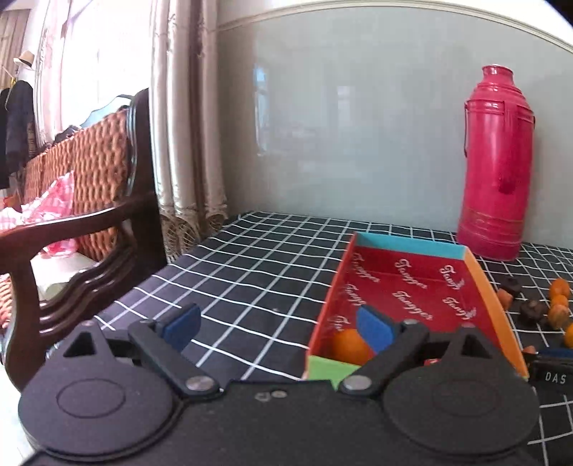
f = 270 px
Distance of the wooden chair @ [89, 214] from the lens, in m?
0.486
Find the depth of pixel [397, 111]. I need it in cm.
48.1
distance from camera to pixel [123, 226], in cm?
65.5
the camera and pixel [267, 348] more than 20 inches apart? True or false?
False
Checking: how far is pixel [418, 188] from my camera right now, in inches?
20.4
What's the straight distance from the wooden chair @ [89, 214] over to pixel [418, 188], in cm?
73.3
